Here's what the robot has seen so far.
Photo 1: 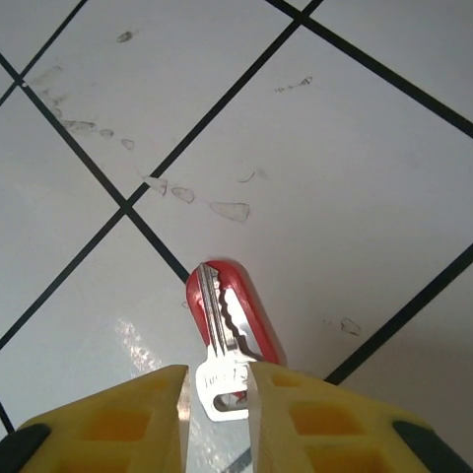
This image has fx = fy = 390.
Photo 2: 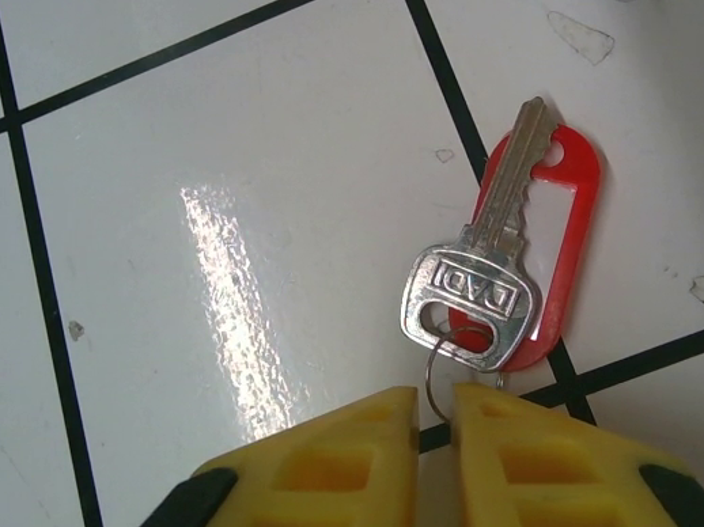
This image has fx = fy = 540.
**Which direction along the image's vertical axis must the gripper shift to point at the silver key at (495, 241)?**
Up.

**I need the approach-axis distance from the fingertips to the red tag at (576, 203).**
2.8 cm.

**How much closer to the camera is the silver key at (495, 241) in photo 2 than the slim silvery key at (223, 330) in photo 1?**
2.7 cm.

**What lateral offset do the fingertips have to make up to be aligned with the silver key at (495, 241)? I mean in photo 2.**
1.2 cm right.

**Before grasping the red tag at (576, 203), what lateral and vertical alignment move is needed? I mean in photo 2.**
2.8 cm right, 2.7 cm up.

